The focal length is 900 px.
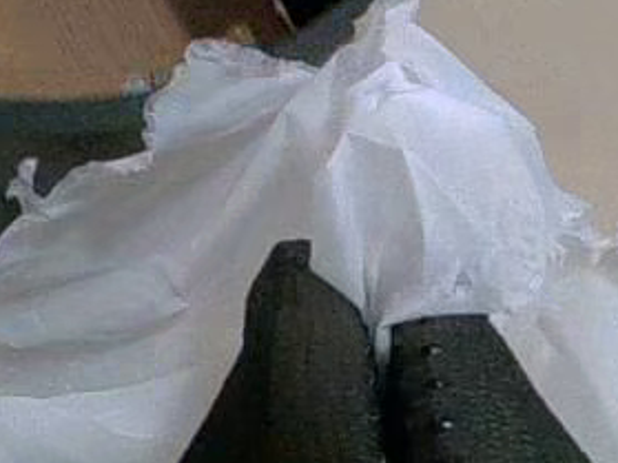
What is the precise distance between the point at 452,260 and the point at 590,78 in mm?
493

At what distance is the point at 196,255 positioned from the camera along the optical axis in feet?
0.398

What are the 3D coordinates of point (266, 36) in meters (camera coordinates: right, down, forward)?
(-0.019, -0.084, 0.381)

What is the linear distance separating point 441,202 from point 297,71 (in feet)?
0.164

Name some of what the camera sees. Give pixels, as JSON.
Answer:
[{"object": "crumpled white plastic bag", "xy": [251, 269]}]

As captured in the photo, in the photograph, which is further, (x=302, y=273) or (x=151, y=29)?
(x=151, y=29)

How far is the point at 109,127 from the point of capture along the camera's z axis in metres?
0.221

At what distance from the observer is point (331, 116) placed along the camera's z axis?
3.97 inches

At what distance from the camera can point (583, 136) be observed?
0.528 metres

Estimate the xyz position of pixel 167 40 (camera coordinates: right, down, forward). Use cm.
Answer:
(-6.2, -8.3, 38.2)

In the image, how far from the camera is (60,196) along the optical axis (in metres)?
0.136

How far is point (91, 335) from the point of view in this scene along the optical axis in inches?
4.73

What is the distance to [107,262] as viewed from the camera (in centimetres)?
12.5

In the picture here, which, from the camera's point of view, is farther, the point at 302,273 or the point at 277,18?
the point at 277,18

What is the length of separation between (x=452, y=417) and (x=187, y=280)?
62 mm

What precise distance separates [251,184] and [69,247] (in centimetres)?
3.2

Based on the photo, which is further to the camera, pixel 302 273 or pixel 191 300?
pixel 191 300

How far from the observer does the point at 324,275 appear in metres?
0.085
